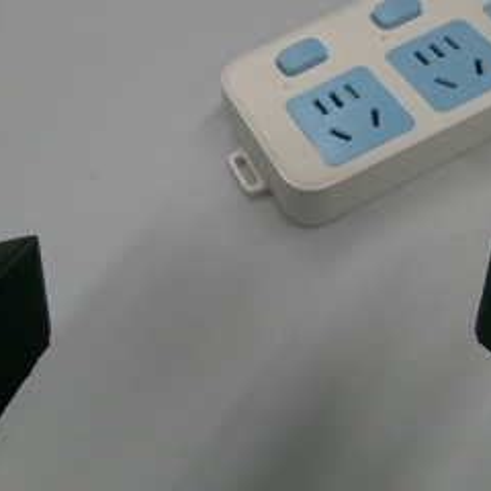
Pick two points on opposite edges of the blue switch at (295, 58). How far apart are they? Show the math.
Actual size ≈ 1.8 cm
Edges: (281, 66), (323, 45)
Size in the image = √((323 − 281)² + (66 − 45)²) = 47 px
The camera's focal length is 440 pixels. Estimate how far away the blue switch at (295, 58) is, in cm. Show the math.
Depth = focal length × actual size / size in the image = 440 × 1.8 / 47 = 16.9 cm
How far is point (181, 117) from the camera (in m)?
0.204
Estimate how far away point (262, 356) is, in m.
0.155
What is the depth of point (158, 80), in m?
0.216
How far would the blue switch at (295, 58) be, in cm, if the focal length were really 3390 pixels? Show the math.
Depth = focal length × actual size / size in the image = 3390 × 1.8 / 47 = 129.8 cm
